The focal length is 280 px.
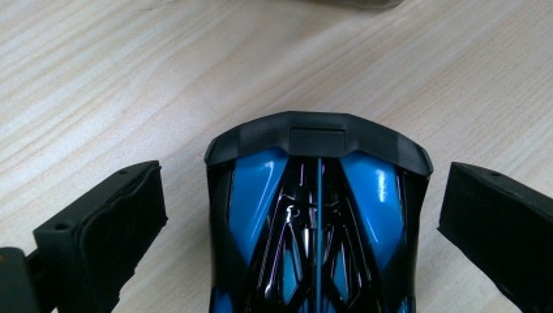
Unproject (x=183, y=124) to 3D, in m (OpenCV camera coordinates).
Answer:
(-0.040, -0.014, 0.123)

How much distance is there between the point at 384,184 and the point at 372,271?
24 mm

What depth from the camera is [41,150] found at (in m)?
0.120

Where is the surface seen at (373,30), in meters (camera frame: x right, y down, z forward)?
(0.047, -0.060, 0.135)

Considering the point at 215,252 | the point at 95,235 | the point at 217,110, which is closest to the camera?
the point at 95,235

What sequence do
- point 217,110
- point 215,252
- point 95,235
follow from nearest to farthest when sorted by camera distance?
point 95,235
point 215,252
point 217,110

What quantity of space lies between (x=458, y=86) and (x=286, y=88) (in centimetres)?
7.9

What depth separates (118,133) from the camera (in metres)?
0.122

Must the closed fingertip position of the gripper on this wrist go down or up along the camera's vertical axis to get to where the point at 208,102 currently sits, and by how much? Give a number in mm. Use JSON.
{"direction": "up", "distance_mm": 31}

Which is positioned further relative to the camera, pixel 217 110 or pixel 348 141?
pixel 217 110

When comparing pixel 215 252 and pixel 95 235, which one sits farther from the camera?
pixel 215 252

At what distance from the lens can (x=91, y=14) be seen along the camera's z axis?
0.445ft

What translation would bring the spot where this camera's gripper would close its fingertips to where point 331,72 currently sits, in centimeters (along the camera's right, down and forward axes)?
(1.5, -4.5, 1.7)

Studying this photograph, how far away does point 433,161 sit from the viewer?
0.395 ft

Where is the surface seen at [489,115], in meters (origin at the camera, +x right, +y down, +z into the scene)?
(0.096, -0.018, 0.126)

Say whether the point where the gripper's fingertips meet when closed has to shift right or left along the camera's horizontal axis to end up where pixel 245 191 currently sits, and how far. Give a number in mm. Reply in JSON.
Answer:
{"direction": "left", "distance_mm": 19}

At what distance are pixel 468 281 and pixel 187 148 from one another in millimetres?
126

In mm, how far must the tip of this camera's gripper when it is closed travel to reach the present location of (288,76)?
46

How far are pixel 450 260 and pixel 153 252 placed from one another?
0.118m

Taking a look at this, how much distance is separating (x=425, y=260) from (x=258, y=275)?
0.254ft

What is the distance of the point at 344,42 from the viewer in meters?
0.133

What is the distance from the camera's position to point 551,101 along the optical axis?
12.7cm

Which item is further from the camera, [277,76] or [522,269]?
[277,76]

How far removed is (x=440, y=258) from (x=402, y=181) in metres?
0.052

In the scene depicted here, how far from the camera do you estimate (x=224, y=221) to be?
0.083 meters

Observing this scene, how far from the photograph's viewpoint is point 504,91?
0.420ft

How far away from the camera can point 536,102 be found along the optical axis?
12.7 cm
